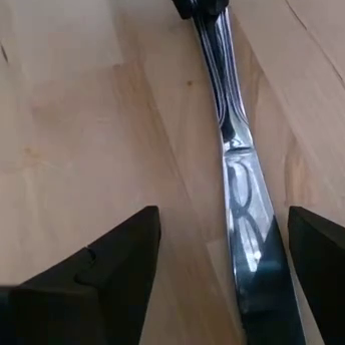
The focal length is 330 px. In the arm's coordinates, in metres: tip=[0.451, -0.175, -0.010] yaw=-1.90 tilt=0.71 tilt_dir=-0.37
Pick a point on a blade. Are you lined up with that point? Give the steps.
Blade: at (245, 236)
Where the gripper would land if lowered straight down: (225, 224)
Error right in the picture ≈ 0.006 m
Error up in the picture ≈ -0.004 m
Picture right, in the arm's axes = (cos(yaw), sin(yaw)) = (cos(-1.90), sin(-1.90)) = (-0.323, -0.946)
Picture up, in the arm's axes = (-sin(yaw), cos(yaw)) = (0.946, -0.323)
Move = error right × picture right + error up × picture up = 0.006 × (-0.323, -0.946) + (-0.004) × (0.946, -0.323) = (-0.006, -0.004) m
Target = tip + move = (0.451, -0.175) + (-0.006, -0.004) = (0.445, -0.179) m
Distance to move = √((-0.006)² + (-0.004)²) = 0.007 m
Lined up (within 0.02 m)? 0.007 < 0.02, so yes
